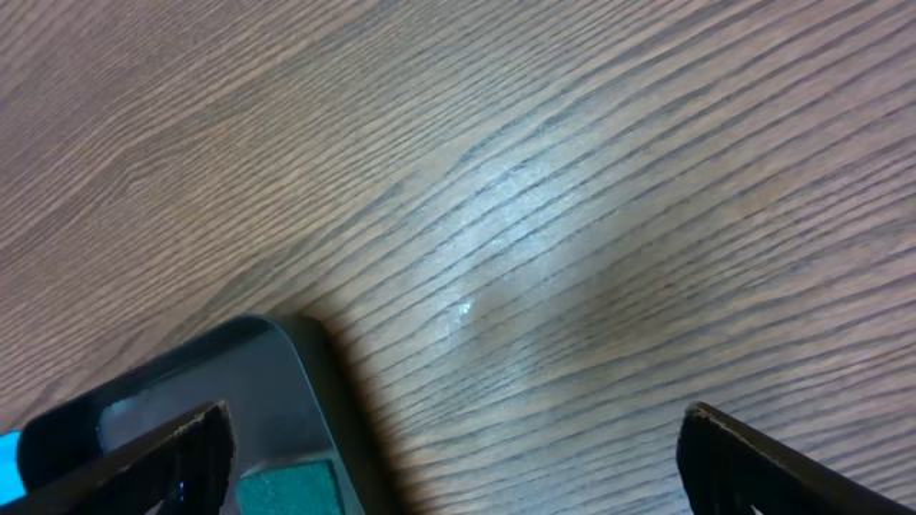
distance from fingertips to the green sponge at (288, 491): 0.196 meters
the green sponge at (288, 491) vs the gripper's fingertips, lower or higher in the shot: lower
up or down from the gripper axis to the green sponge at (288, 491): down
